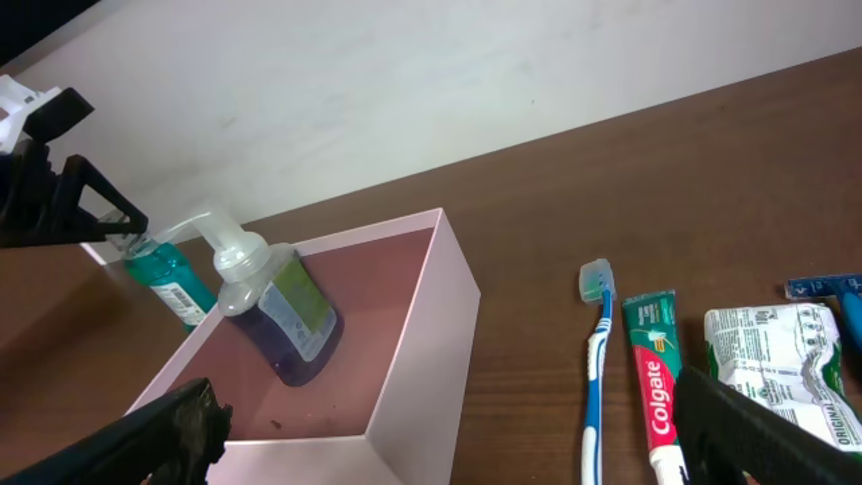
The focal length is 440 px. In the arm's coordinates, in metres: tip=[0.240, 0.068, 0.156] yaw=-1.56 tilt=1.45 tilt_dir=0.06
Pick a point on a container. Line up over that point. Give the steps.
Container: pixel (450, 290)
Spot straight below the gripper: below the picture
Offset right in the picture: about -0.031 m
Offset up in the picture: about 0.188 m
Picture right, in the arm's axes = (cos(yaw), sin(yaw)) = (cos(-1.56), sin(-1.56)) = (0.011, -1.000)
Picture up, in the arm's axes = (-sin(yaw), cos(yaw)) = (1.000, 0.011)
Move = offset right * picture right + offset up * picture up = -0.031 * (0.011, -1.000) + 0.188 * (1.000, 0.011) = (0.188, 0.033) m
Goal = tip + move = (0.240, 0.068) + (0.188, 0.033) = (0.428, 0.101) m
Distance to move = sqrt(0.188^2 + 0.033^2) = 0.191 m
Lined up already (within 0.02 m)? 0.191 >= 0.02, so no
